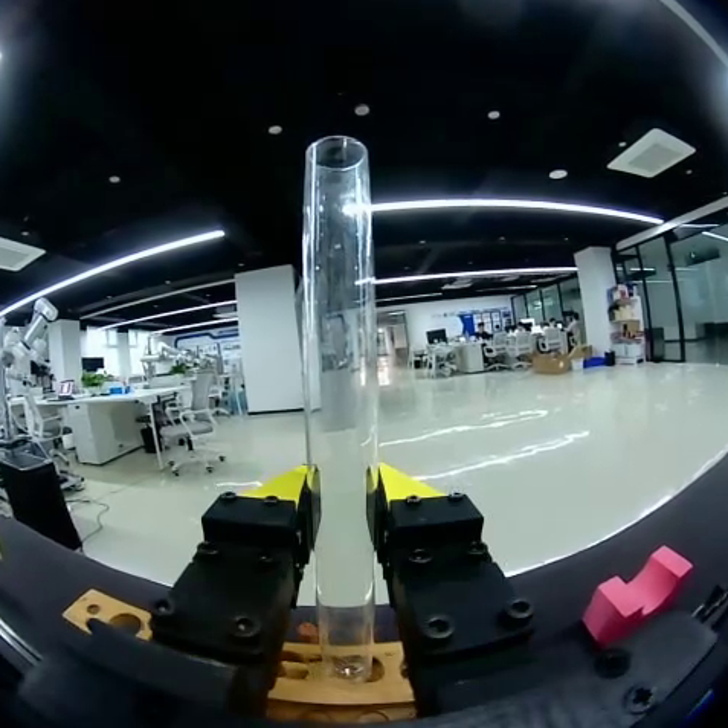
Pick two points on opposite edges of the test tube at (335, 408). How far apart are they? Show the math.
True span ≈ 2.2 cm
Edges: (306, 409), (377, 407)
Span in the image = √((377 − 306)² + (409 − 407)²) = 71 px
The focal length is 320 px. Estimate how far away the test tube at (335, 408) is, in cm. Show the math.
Depth = focal length × true span ÷ span in the image = 320 × 2.2 ÷ 71 = 9.9 cm
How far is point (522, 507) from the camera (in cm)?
156.3
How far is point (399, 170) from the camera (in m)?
2.916
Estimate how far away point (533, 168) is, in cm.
278.5
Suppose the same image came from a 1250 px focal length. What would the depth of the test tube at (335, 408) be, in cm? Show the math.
Depth = focal length × true span ÷ span in the image = 1250 × 2.2 ÷ 71 = 38.7 cm
